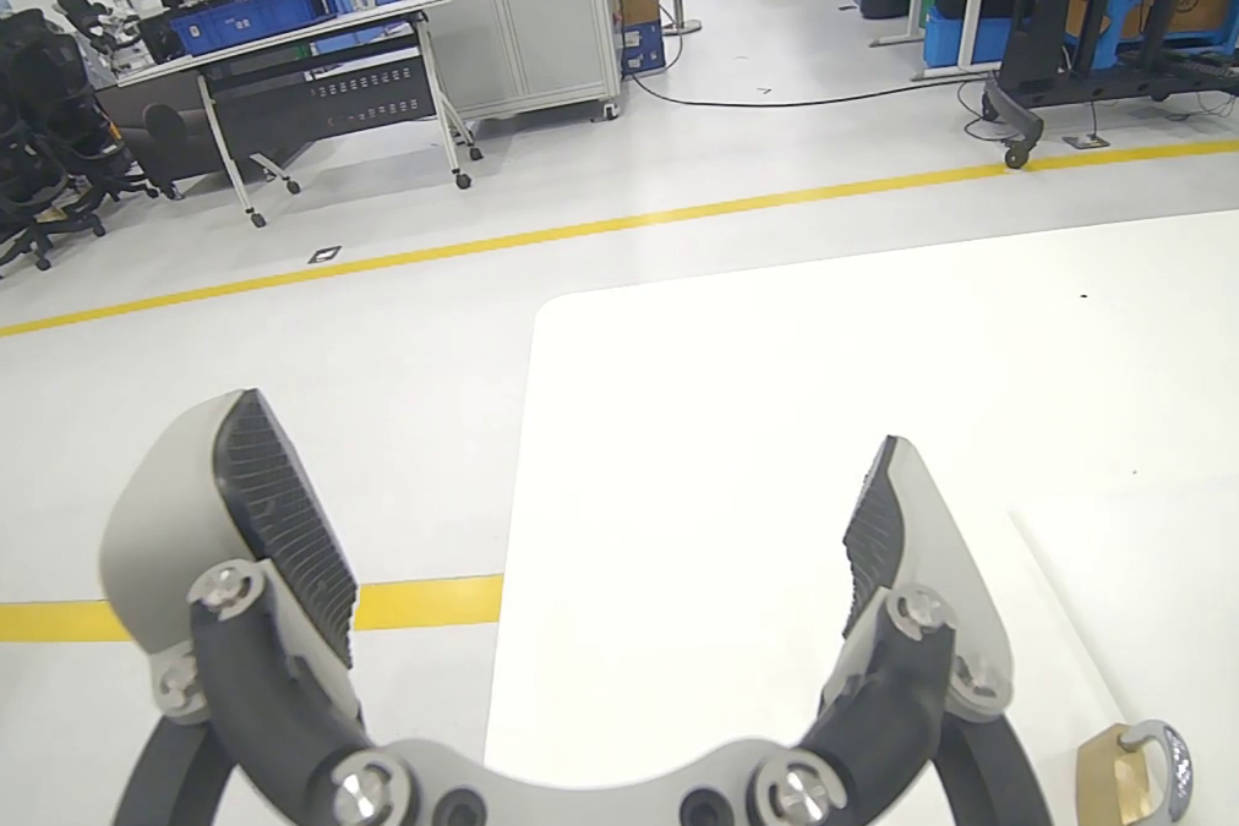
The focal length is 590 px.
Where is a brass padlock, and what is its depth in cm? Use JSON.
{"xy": [1117, 819], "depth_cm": 19.0}
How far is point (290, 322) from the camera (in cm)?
198.3
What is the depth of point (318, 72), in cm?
240.9
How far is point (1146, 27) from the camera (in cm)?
190.7
